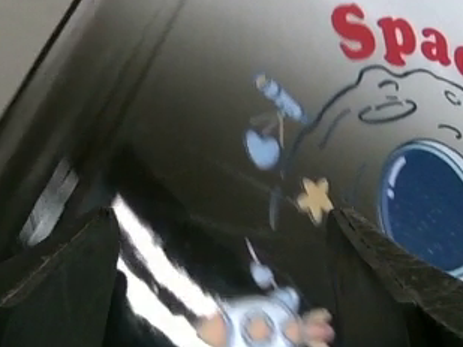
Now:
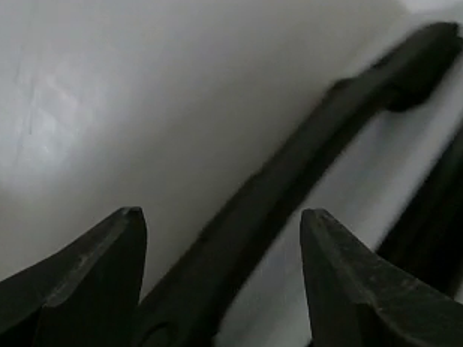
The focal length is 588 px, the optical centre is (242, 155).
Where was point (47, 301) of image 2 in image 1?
on the gripper
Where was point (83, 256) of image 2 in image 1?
on the gripper
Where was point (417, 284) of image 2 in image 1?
on the gripper
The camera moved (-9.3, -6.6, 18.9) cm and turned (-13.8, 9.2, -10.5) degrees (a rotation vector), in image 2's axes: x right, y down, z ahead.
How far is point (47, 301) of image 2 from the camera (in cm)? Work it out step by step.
Same point in image 1: it moves with the camera, so can't triangulate
Depth ≈ 8.5 cm
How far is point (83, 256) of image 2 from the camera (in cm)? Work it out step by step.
Same point in image 1: it moves with the camera, so can't triangulate
Depth ≈ 10.7 cm
